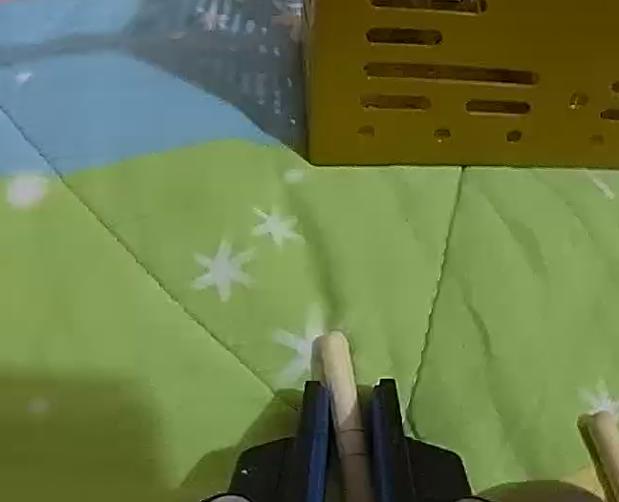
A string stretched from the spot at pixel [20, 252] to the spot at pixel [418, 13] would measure 12.1 centimetres.
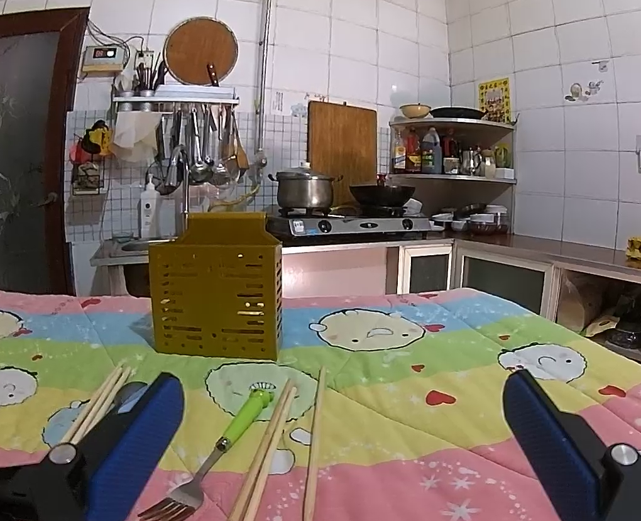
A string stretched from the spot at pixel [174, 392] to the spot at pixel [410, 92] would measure 248.5 centimetres.
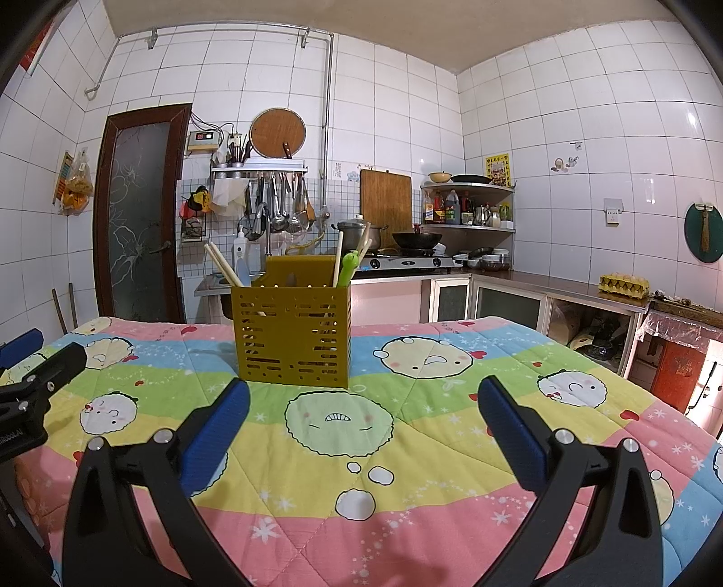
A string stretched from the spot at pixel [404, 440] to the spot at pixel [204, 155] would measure 180.7 centimetres.
